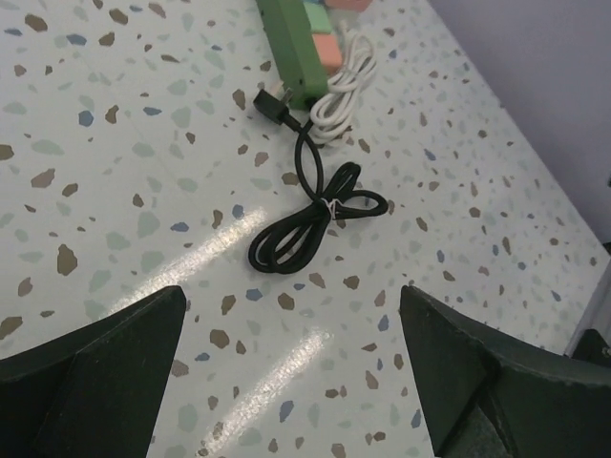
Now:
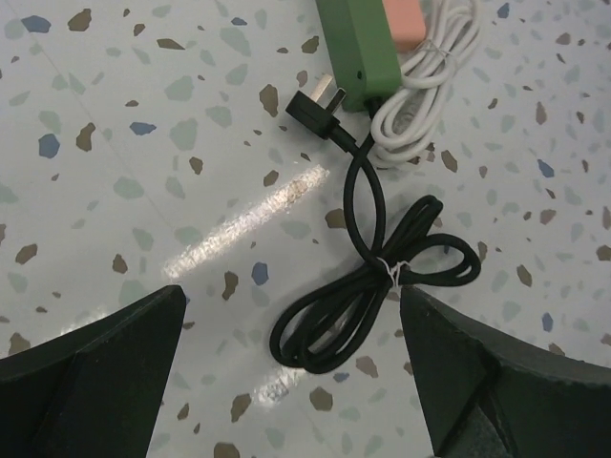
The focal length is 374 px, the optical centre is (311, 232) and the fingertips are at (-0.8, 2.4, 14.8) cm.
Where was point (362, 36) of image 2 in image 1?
[301, 57]
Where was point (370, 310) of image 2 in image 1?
[317, 234]
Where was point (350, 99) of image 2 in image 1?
[295, 99]
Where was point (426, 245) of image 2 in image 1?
[352, 195]
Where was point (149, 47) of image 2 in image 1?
[155, 59]
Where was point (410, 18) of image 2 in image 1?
[331, 51]
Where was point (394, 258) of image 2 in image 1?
[331, 197]
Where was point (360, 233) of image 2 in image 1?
[307, 181]
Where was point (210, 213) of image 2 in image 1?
[201, 170]
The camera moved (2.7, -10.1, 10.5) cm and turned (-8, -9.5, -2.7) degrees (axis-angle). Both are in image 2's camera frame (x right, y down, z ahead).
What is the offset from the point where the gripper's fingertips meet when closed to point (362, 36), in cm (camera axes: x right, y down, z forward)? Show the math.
In image 1: (301, 57)
Lens distortion: small
Without the rotation = (301, 57) rotated by (8, 9.5, 2.7) degrees = (376, -13)
Disparity in y = -13 - 36 = -49 px
Pixels from centre = -13 - 232 = -245 px
Depth = (focal length * move down - pixels from centre * move ahead) / disparity = (374 * (-10.1) - (-245) * 10.5) / (-49) = (-3777.4 - (-2572.5)) / (-49) = -1204.9 / (-49) = 24.6 cm
Right of the camera ≈ 3.4 cm
Down from the camera ≈ -13.0 cm
Offset = (right, down, depth) - fingertips = (3.4, -13.0, 24.6) - (-0.8, 2.4, 14.8) = (4.2, -15.4, 9.8) cm
If I closed now, would that point be between the fingertips? no
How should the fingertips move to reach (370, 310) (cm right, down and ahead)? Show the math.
In image 1: (317, 234)
Lens distortion: small
Without the rotation = (317, 234) rotated by (8, 9.5, 2.7) degrees = (381, 183)
Disparity in y = 183 - 310 = -127 px
Pixels from centre = 183 - 232 = -49 px
Depth = (focal length * move down - pixels from centre * move ahead) / disparity = (374 * (-10.1) - (-49) * 10.5) / (-127) = (-3777.4 - (-514.5)) / (-127) = -3262.9 / (-127) = 25.7 cm
Right of the camera = (x - centre x) * depth / focal length = (370 - 311) * 25.7 / 374 = 4.1 cm
Down from the camera = (y - centre y) * depth / focal length = (310 - 232) * 25.7 / 374 = 5.4 cm
Offset = (right, down, depth) - fingertips = (4.1, 5.4, 25.7) - (-0.8, 2.4, 14.8) = (4.9, 3.0, 10.9) cm
If I closed now, would that point be between the fingertips? no
